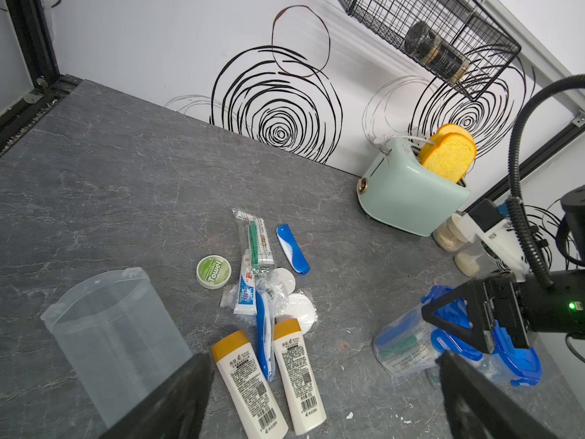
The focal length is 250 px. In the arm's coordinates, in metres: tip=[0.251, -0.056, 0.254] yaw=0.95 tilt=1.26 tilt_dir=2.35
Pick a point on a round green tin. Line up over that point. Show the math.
Round green tin: at (214, 271)
Going straight down, the gripper lands at: (213, 426)
Error right in the picture ≈ -0.046 m
Error up in the picture ≈ 0.160 m
Picture right, in the arm's axes = (cos(yaw), sin(yaw)) = (cos(0.95), sin(0.95)) = (0.582, 0.813)
Picture up, in the arm's axes = (-sin(yaw), cos(yaw)) = (-0.813, 0.582)
Move = error right × picture right + error up × picture up = -0.046 × (0.582, 0.813) + 0.160 × (-0.813, 0.582) = (-0.157, 0.056) m
Goal = tip + move = (0.251, -0.056) + (-0.157, 0.056) = (0.094, 0.000) m
Distance to move = √((-0.157)² + 0.056²) = 0.167 m
Already lined up (within 0.02 m)? 0.167 ≥ 0.02, so no
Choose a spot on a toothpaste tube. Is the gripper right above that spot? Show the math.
Toothpaste tube: at (245, 293)
Going straight down, the gripper lands at: (213, 426)
Error right in the picture ≈ 0.001 m
Error up in the picture ≈ 0.133 m
Picture right, in the arm's axes = (cos(yaw), sin(yaw)) = (cos(0.95), sin(0.95)) = (0.582, 0.813)
Picture up, in the arm's axes = (-sin(yaw), cos(yaw)) = (-0.813, 0.582)
Move = error right × picture right + error up × picture up = 0.001 × (0.582, 0.813) + 0.133 × (-0.813, 0.582) = (-0.108, 0.078) m
Goal = tip + move = (0.251, -0.056) + (-0.108, 0.078) = (0.143, 0.022) m
Distance to move = √((-0.108)² + 0.078²) = 0.133 m
Lined up (within 0.02 m)? 0.133 ≥ 0.02, so no
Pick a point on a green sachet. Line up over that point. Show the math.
Green sachet: at (258, 237)
Going straight down, the gripper lands at: (213, 426)
Error right in the picture ≈ 0.001 m
Error up in the picture ≈ 0.223 m
Picture right, in the arm's axes = (cos(yaw), sin(yaw)) = (cos(0.95), sin(0.95)) = (0.582, 0.813)
Picture up, in the arm's axes = (-sin(yaw), cos(yaw)) = (-0.813, 0.582)
Move = error right × picture right + error up × picture up = 0.001 × (0.582, 0.813) + 0.223 × (-0.813, 0.582) = (-0.181, 0.131) m
Goal = tip + move = (0.251, -0.056) + (-0.181, 0.131) = (0.070, 0.075) m
Distance to move = √((-0.181)² + 0.131²) = 0.223 m
Already lined up (within 0.02 m)? 0.223 ≥ 0.02, so no
